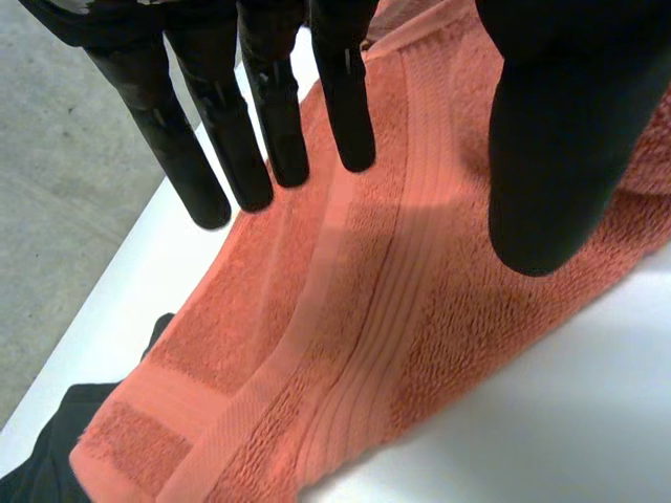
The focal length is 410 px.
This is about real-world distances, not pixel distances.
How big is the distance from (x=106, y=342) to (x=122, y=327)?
30mm

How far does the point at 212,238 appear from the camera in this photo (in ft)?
1.280

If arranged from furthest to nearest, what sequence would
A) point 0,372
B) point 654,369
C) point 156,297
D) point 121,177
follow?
1. point 121,177
2. point 0,372
3. point 156,297
4. point 654,369

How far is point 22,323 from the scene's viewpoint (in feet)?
1.873

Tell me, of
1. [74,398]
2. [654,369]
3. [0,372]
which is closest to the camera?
[654,369]

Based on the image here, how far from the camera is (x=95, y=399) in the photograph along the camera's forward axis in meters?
0.282

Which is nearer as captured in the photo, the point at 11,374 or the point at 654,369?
the point at 654,369

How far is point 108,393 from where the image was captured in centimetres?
28.5

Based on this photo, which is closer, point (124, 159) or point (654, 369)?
point (654, 369)

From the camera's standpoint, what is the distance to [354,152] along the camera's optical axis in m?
0.153

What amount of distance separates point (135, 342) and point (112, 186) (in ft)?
1.275

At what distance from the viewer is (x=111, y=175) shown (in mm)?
667

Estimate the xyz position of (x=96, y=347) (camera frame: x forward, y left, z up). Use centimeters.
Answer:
(45.2, 26.5, -10.2)

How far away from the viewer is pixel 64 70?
630mm

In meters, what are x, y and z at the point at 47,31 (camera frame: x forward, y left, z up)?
(0.618, 0.437, 0.338)

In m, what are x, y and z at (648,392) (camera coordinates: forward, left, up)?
(0.142, -0.109, -0.048)

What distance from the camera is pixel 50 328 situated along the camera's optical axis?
0.592 meters

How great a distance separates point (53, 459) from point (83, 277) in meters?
0.428

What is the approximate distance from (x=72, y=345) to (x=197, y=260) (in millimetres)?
280

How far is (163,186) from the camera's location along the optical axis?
69.4cm

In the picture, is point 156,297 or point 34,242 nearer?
point 156,297

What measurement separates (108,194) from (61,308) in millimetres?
191

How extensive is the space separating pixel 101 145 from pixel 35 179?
4.38 inches
